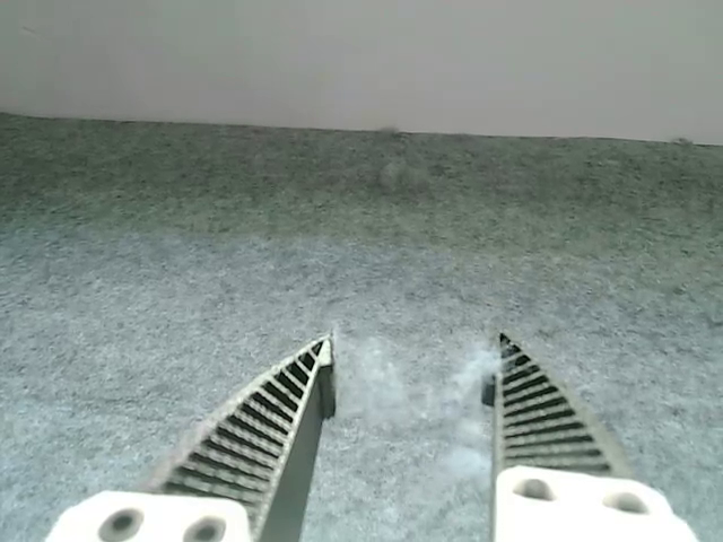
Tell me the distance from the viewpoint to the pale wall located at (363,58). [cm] Around 42 centimetres.
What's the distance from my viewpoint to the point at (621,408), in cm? Around 24 centimetres.
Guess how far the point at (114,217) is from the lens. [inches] Around 14 inches.
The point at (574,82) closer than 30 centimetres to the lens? No.
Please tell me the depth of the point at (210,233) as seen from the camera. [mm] Around 345 millimetres.
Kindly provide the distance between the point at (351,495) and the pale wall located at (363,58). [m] Around 0.34 metres.
